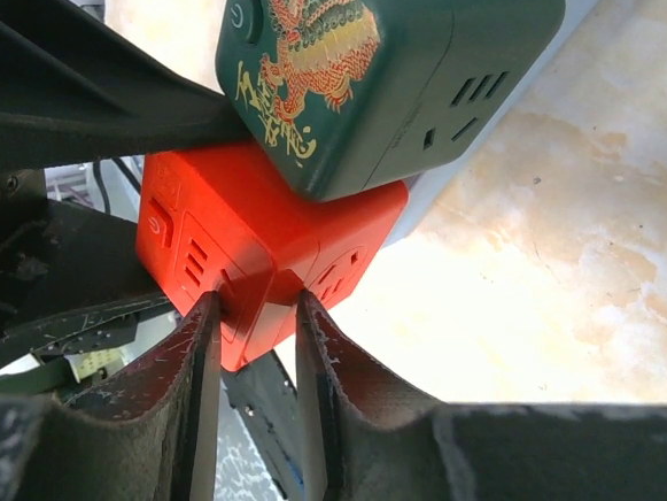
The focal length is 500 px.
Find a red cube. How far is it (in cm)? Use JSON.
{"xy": [248, 238], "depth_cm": 12.9}
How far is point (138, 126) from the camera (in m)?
0.13
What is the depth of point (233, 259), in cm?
13.7
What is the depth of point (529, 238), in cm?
16.6
